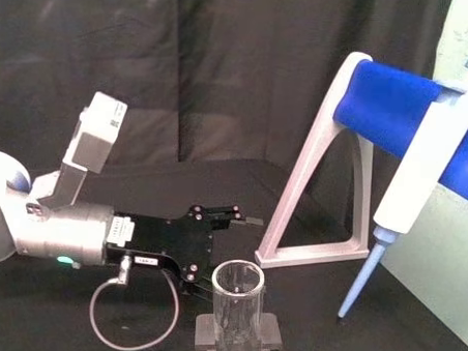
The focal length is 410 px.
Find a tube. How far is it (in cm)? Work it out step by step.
Position in the image: (237, 279)
Edges: (215, 334), (260, 334)
Size in pixels = 260 - 215 = 45 px
True size ≈ 1.5 cm
Distance from the camera = focal length × true size / size in pixels = 410 × 1.5 / 45 = 13.7 cm
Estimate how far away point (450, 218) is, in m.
0.781
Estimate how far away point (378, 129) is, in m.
0.389
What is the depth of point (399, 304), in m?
0.496
